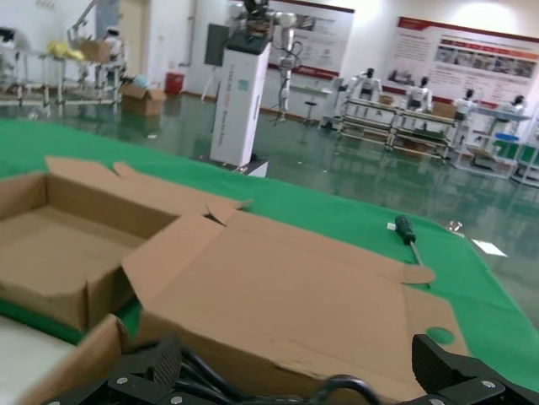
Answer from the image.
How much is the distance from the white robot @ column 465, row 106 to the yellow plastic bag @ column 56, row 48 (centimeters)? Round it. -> I'd say 642 centimetres.
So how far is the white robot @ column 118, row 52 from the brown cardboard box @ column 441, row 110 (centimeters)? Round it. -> Best guess: 564 centimetres.
